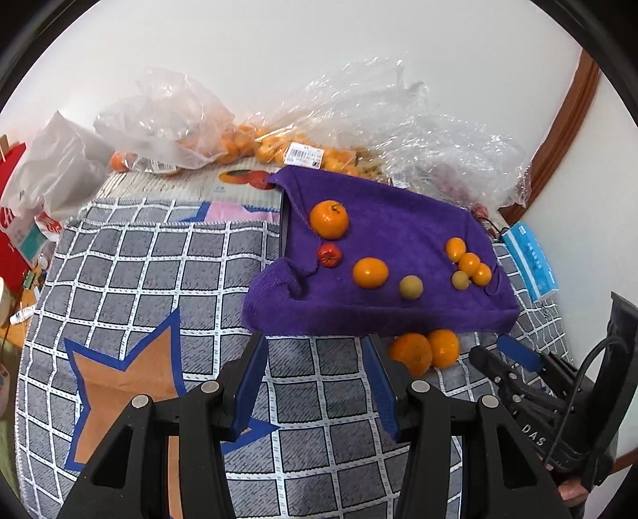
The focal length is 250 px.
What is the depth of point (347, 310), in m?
0.191
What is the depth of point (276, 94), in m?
0.326
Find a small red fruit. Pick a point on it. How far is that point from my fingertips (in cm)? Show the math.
Where the fingertips would meet: pixel (314, 341), depth ≈ 13.1 cm
Small red fruit: pixel (329, 254), depth ≈ 23.9 cm
Ahead = object depth − fingertip depth = 23.9 − 13.1 = 10.8 cm
Right of the fingertips ≈ 1.4 cm
Down from the fingertips ≈ -5.7 cm
Distance = √(ahead² + right² + down²) = √(10.8² + 1.4² + (-5.7)²) = 12.3 cm
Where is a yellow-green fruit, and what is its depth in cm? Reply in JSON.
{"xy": [410, 287], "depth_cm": 24.0}
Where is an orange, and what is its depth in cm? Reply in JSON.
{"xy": [410, 348], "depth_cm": 19.0}
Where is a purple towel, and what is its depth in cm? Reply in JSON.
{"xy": [402, 228], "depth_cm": 32.4}
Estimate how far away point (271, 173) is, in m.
0.334
